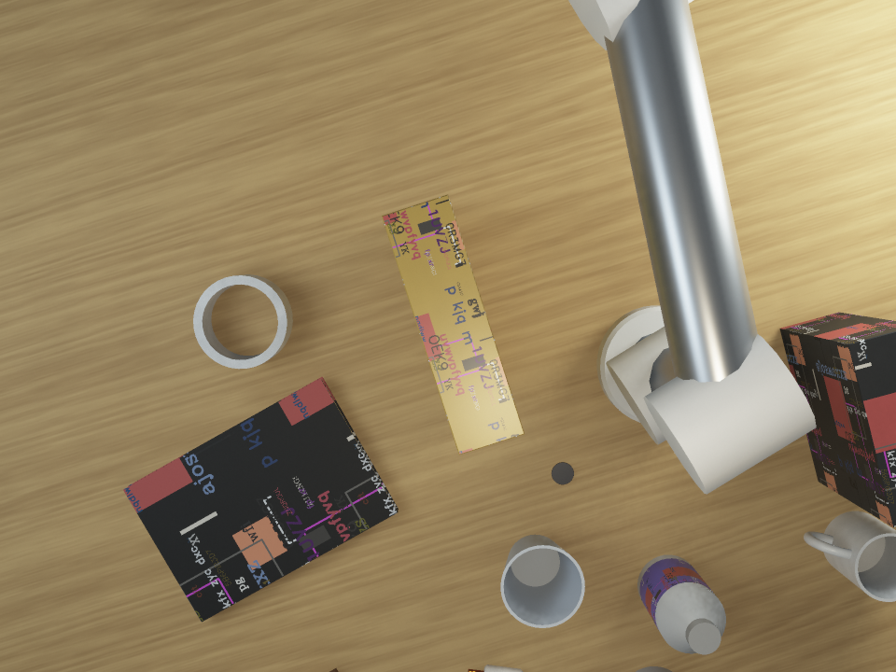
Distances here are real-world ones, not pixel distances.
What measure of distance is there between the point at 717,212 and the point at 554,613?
0.47 meters

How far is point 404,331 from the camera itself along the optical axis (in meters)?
1.24

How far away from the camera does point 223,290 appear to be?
1227mm

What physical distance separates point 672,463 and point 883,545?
24.0 centimetres

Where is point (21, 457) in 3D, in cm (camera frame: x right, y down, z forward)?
(-44.7, 12.8, 125.1)

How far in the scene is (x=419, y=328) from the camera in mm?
950

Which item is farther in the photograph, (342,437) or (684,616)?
(342,437)

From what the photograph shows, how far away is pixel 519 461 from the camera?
4.117 feet

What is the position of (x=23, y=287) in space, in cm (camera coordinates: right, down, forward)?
(-44.1, -5.0, 123.8)

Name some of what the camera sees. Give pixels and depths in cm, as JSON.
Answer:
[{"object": "box", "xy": [850, 404], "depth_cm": 107.6}, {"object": "coin", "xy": [562, 473], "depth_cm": 125.4}]

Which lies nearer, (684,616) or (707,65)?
(684,616)

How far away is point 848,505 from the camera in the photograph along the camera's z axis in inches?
49.63

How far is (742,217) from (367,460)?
0.46 meters

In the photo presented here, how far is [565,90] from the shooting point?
122.7 centimetres

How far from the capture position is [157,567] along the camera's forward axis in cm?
126.0

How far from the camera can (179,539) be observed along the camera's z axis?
123.8 cm

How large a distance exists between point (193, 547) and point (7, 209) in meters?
0.40
